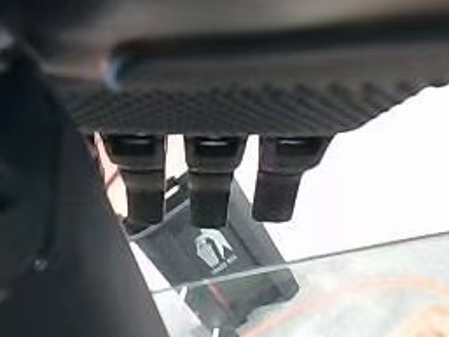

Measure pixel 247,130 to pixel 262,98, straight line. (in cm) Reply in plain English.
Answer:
It's about 1.2 cm.
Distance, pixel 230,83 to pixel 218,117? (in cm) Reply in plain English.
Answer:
About 1.7 cm.
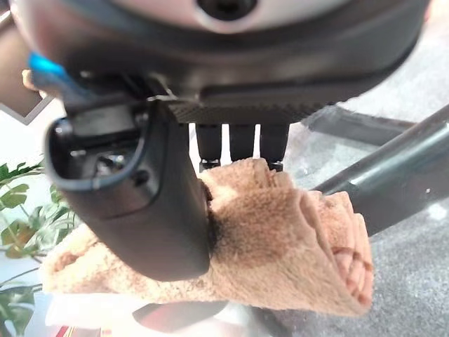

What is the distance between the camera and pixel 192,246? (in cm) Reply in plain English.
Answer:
The camera is 7.9 cm from pixel 192,246.
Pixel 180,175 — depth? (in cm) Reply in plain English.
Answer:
Roughly 6.9 cm from the viewpoint.
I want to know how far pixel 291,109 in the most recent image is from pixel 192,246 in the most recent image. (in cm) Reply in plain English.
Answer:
~6.1 cm
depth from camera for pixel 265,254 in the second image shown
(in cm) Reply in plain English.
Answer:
Depth: 8.4 cm.
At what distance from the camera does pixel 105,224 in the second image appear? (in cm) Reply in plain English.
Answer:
That's 6.3 cm.
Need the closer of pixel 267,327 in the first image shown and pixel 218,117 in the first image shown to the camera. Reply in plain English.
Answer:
Pixel 218,117 in the first image shown is closest.
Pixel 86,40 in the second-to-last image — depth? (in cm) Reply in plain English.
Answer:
Close to 6.2 cm.
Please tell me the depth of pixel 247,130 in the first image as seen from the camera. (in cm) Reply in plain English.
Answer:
It's 9.3 cm away.
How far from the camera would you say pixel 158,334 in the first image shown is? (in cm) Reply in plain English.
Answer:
Approximately 8.3 cm.
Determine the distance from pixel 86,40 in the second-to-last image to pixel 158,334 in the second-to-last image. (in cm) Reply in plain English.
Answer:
I get 4.7 cm.
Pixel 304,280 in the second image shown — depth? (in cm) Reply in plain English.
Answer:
The depth is 8.7 cm.
